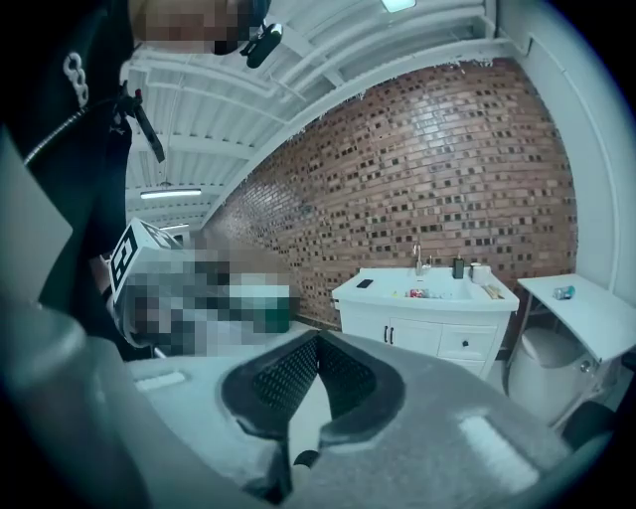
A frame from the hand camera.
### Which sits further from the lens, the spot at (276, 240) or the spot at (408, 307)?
The spot at (276, 240).

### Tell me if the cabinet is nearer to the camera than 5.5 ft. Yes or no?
yes

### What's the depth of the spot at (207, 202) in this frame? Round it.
Estimated at 13 ft.

